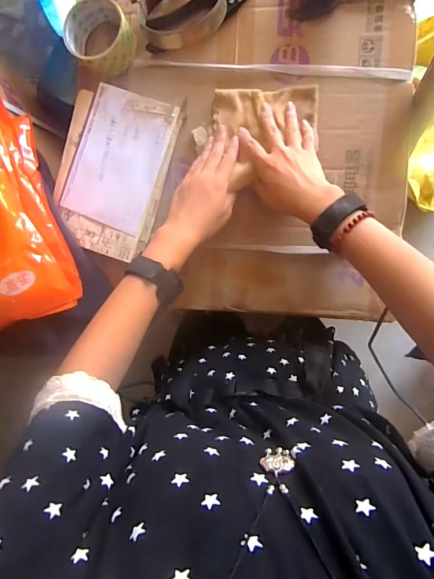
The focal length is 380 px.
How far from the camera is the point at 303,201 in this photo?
418 millimetres

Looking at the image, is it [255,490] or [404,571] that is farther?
[255,490]

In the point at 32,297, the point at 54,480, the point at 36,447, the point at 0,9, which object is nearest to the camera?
the point at 54,480

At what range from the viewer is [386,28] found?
0.474m

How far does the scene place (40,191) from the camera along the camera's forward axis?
51.2 cm

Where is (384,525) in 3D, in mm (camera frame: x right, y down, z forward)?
(89, 125, 206)

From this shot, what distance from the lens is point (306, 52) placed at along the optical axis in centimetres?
49.0

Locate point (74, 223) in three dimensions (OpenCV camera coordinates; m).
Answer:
(-0.198, -0.092, 0.535)

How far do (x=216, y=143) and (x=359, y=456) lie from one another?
1.311ft

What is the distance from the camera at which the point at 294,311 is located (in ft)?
1.711

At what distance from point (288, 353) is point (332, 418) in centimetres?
14.7

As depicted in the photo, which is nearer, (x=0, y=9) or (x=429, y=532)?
(x=429, y=532)

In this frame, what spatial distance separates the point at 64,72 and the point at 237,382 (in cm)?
60.8

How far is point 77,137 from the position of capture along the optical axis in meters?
0.526

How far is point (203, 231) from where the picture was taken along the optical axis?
448mm

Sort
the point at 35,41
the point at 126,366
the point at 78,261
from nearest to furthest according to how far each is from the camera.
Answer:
1. the point at 126,366
2. the point at 78,261
3. the point at 35,41

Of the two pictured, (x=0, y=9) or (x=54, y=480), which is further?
(x=0, y=9)

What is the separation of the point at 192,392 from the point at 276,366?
10.5 cm

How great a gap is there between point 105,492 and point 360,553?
0.543 ft

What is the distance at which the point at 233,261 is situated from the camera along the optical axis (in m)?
0.518

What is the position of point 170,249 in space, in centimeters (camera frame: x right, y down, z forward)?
(-5.3, -4.6, 43.6)

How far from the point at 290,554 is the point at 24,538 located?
152 millimetres

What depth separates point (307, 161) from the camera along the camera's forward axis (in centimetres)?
44.4
